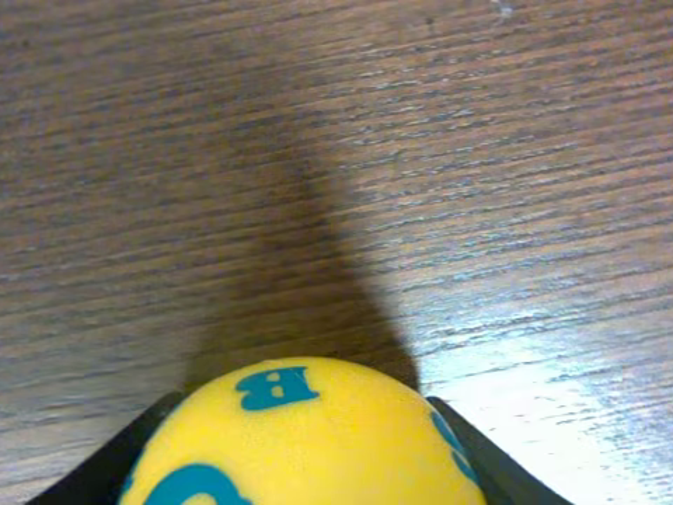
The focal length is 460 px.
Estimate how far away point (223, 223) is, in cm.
9.4
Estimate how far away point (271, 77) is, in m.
0.090
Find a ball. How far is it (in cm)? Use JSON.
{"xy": [303, 432], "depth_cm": 6.6}
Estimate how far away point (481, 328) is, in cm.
10.0
